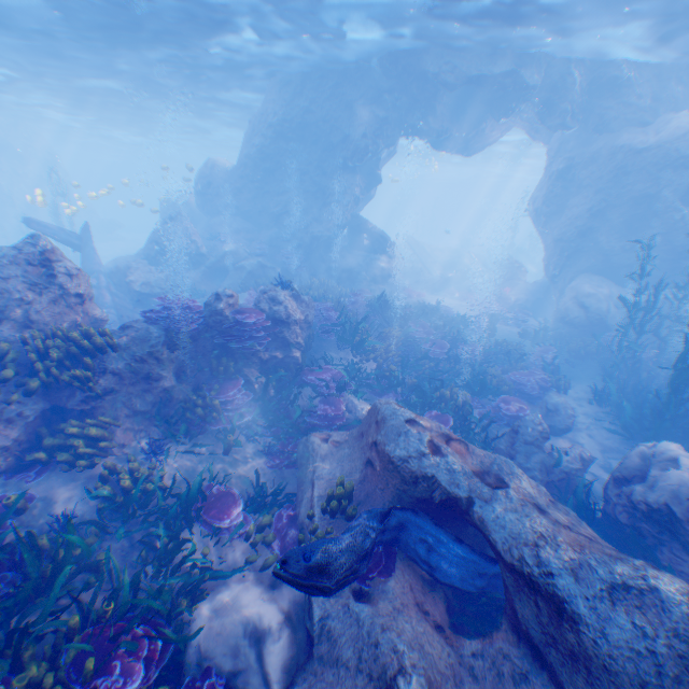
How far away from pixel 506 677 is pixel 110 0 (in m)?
22.5

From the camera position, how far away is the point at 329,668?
14.9 ft

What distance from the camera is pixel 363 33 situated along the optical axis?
47.9ft

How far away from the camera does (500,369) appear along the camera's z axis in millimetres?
13984

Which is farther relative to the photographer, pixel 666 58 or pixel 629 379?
pixel 666 58

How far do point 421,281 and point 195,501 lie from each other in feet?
95.4

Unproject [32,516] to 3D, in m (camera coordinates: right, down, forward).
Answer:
(-5.46, 3.01, 6.04)

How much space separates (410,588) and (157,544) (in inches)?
181

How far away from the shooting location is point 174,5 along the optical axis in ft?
43.9

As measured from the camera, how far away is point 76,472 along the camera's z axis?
6730 mm

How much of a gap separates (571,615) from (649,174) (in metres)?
19.1

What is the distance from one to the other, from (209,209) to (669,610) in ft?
91.1

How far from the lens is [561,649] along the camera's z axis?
4020 millimetres

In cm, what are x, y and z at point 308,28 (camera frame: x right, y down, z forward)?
(-151, -1325, 1445)

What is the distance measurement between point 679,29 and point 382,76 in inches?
471

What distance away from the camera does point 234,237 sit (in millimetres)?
23344

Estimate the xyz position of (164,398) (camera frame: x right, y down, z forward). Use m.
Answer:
(-4.35, 1.31, 8.31)

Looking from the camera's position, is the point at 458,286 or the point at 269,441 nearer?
the point at 269,441

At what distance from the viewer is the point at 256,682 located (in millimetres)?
4555

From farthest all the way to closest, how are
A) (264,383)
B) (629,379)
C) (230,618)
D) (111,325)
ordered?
(111,325) > (629,379) > (264,383) > (230,618)

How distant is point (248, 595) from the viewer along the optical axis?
17.7 feet

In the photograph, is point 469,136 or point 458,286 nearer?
point 469,136

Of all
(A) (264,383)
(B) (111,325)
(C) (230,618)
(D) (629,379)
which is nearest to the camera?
(C) (230,618)
